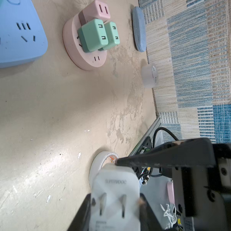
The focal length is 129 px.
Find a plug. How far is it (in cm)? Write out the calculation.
Pixel: (115, 192)
Opposite edges: (91, 197), (139, 197)
Size in pixels = 139 - 91 = 48 px
True size ≈ 3.1 cm
Depth = focal length * true size / size in pixels = 129 * 3.1 / 48 = 8.3 cm
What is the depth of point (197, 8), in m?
0.52
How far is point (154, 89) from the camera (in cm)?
71.2
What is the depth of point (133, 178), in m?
0.09
